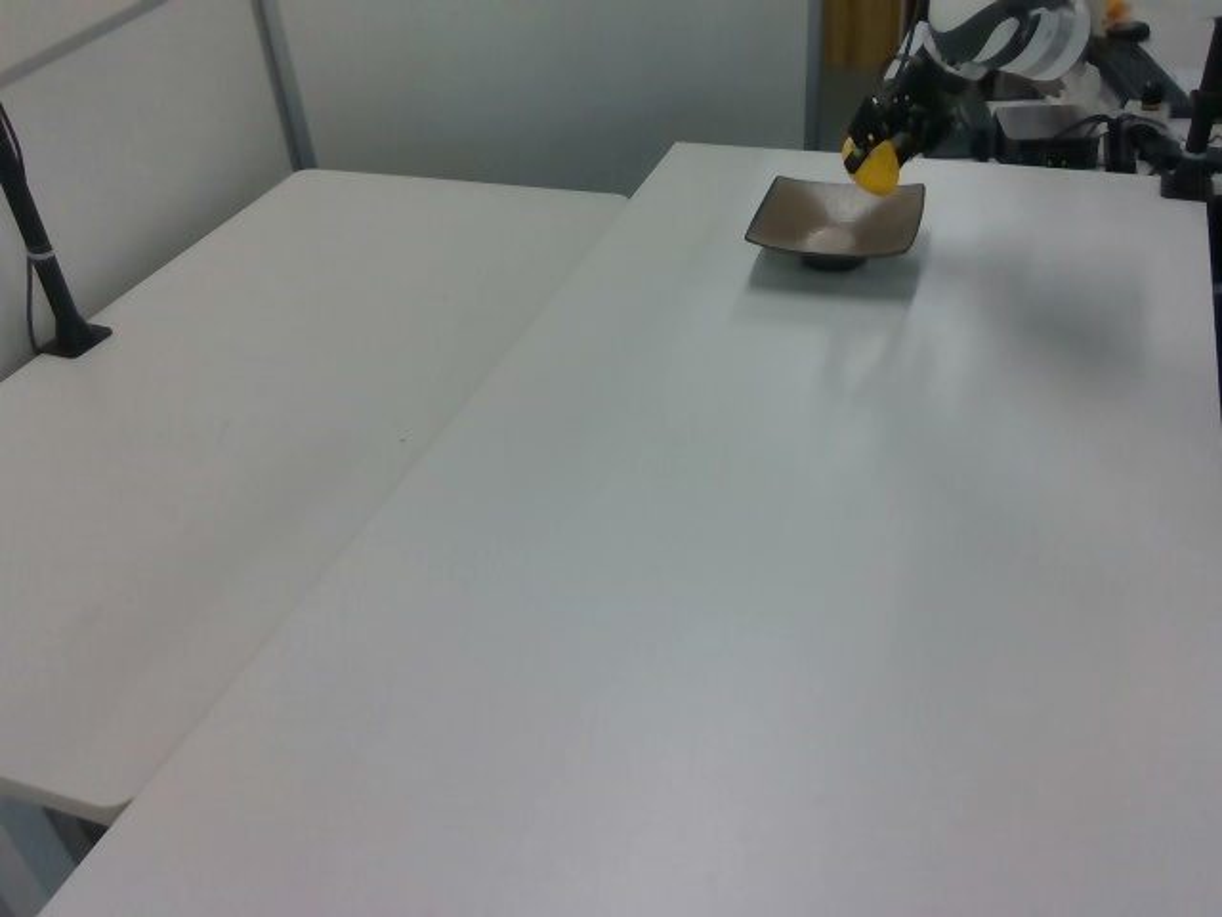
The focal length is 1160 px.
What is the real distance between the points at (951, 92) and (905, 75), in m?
0.059
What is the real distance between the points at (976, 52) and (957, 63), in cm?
13.6
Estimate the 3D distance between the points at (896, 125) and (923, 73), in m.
0.073
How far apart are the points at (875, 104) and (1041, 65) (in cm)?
21.3
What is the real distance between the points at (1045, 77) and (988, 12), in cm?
13.6
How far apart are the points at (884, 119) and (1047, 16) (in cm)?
26.4
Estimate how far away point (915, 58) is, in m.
1.379
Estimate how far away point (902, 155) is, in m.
1.492
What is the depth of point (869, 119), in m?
1.402
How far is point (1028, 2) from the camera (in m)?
1.123
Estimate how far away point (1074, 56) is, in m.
1.230
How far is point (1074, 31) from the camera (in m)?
1.214
